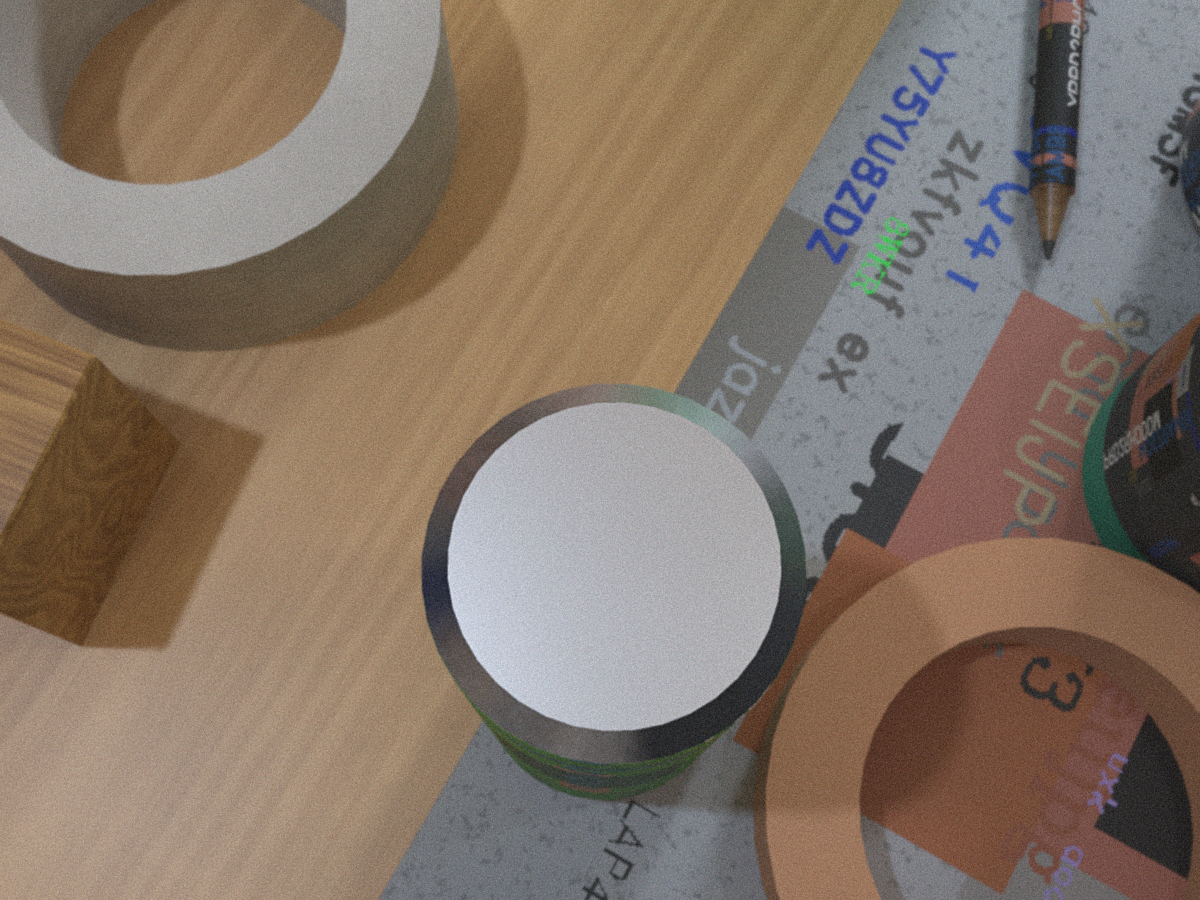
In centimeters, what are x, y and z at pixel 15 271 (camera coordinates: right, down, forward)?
(-13.7, -4.2, 35.9)

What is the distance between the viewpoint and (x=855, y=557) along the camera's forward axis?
1.126 ft

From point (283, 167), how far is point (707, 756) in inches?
6.05

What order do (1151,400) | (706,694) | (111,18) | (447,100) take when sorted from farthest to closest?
(111,18) → (447,100) → (1151,400) → (706,694)

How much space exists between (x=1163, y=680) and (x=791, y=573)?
0.14 meters

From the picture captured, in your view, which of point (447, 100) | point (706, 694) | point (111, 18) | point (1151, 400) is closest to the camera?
point (706, 694)

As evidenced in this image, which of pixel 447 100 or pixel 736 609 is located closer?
pixel 736 609

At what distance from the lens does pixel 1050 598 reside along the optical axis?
1.039 ft

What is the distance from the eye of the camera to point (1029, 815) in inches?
12.95

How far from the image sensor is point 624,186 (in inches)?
14.40

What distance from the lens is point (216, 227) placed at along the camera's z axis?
1.019ft

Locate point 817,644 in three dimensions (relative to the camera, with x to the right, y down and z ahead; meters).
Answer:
(0.045, 0.040, 0.314)

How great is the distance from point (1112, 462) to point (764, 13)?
14.0 centimetres

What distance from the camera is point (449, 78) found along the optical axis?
34.6cm

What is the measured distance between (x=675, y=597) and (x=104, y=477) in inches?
6.14

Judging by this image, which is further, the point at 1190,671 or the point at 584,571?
the point at 1190,671

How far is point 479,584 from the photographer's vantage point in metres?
0.20

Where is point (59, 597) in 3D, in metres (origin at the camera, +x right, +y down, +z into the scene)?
(-0.111, 0.030, 0.313)

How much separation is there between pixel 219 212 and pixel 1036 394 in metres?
0.19

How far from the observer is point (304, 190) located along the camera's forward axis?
1.026 feet

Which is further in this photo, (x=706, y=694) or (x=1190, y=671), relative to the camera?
(x=1190, y=671)

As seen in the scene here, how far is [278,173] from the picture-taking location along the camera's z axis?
1.029ft

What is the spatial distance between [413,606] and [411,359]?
0.189 feet
